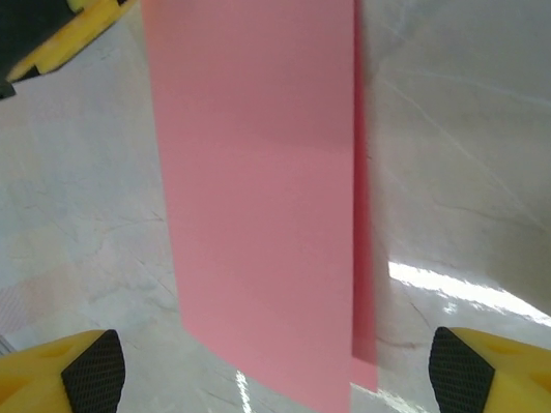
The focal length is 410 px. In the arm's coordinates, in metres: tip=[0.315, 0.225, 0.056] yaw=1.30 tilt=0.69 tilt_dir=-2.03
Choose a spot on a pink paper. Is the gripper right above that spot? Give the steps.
Pink paper: at (250, 31)
Where the gripper would land: (370, 269)
Offset right in the picture ~ -0.046 m
Offset up in the picture ~ 0.070 m
Picture right, in the arm's axes = (cos(yaw), sin(yaw)) = (cos(1.30), sin(1.30)) = (0.267, 0.964)
Picture up, in the arm's axes = (-sin(yaw), cos(yaw)) = (-0.964, 0.267)
Move = offset right * picture right + offset up * picture up = -0.046 * (0.267, 0.964) + 0.070 * (-0.964, 0.267) = (-0.080, -0.026) m
Target = tip + move = (0.315, 0.225) + (-0.080, -0.026) = (0.235, 0.199) m
Length of the move = sqrt((-0.080)**2 + (-0.026)**2) = 0.084 m
Lined up (within 0.02 m)? 0.084 >= 0.02, so no
